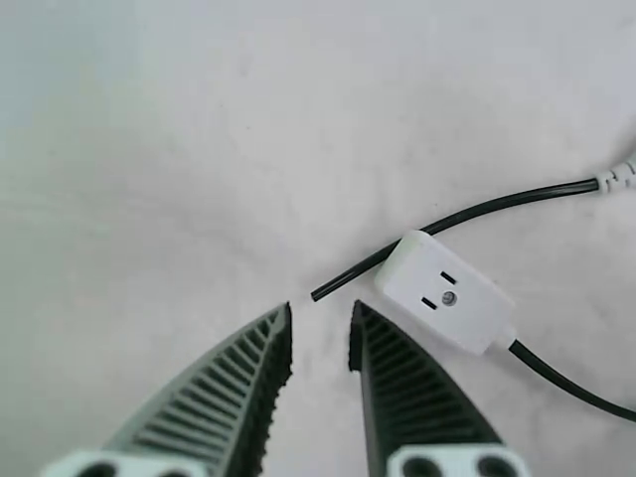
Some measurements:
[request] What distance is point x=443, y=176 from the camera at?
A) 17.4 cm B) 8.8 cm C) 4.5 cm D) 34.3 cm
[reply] A)
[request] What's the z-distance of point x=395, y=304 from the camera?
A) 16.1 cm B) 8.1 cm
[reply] A)
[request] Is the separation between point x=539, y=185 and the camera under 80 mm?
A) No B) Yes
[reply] A)
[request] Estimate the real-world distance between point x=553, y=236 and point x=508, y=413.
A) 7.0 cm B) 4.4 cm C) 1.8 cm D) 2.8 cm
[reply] A)
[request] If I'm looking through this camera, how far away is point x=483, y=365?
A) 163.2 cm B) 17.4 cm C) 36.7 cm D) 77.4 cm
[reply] B)
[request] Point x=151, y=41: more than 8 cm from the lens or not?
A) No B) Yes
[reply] B)
